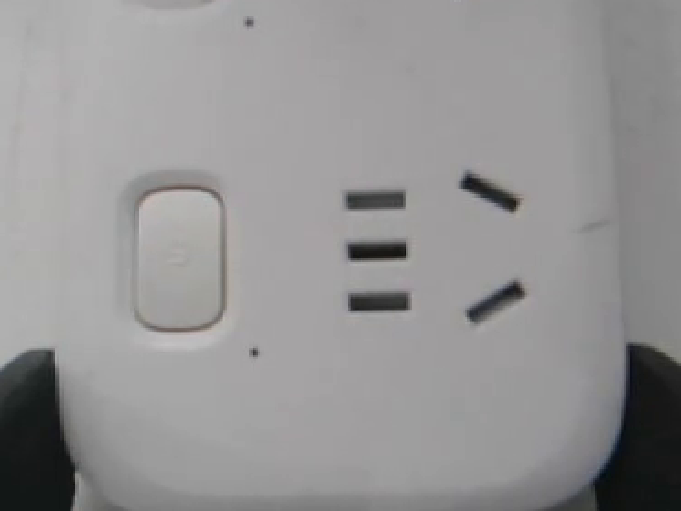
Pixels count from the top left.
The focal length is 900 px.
From where the picture was taken, pixel (544, 343) is about 10.3 cm away.
The vector from pixel (253, 271) to pixel (160, 217) has a length of 1.3 cm.
From the look of it, pixel (70, 431) is 9.8 cm from the camera.
Pixel (207, 330) has a depth from the camera of 10.4 cm.
Going straight from pixel (207, 330) to pixel (70, 431) covers 1.8 cm.
